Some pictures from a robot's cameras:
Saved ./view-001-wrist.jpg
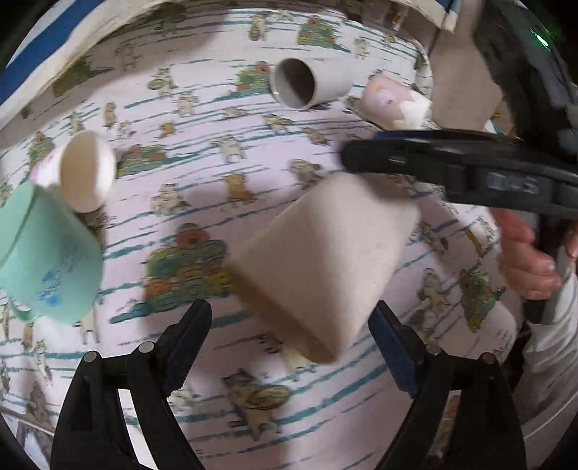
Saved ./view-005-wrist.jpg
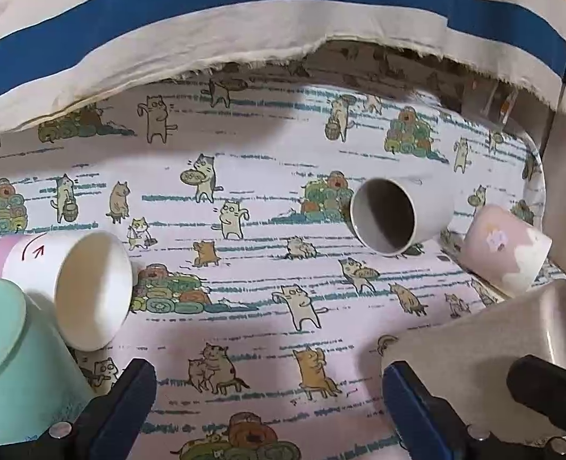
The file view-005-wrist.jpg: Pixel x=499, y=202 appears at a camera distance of 0.449 m.
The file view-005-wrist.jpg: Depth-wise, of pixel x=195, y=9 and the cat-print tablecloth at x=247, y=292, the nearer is pixel x=195, y=9.
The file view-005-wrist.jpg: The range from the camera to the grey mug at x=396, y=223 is 0.372 m.
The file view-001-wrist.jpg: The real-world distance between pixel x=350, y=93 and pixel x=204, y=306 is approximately 0.430 m.
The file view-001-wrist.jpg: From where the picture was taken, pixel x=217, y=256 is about 0.155 m away.
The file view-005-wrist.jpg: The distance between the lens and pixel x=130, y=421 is 0.080 m.
